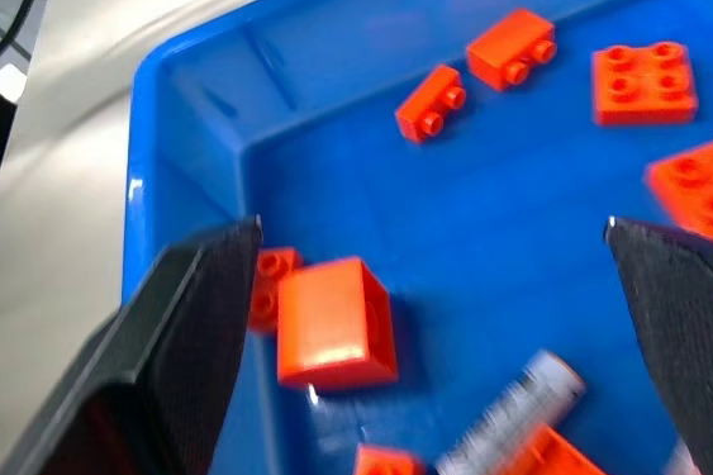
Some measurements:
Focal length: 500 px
Q: In the camera view, does sliding the long orange block at (712, 188) away from the battery at (548, 389) mean moving it right or left?
A: right
Q: If you subtract the horizontal image position of the long orange block at (712, 188) from that of the battery at (548, 389), measured from the left edge, is the result positive?
A: no
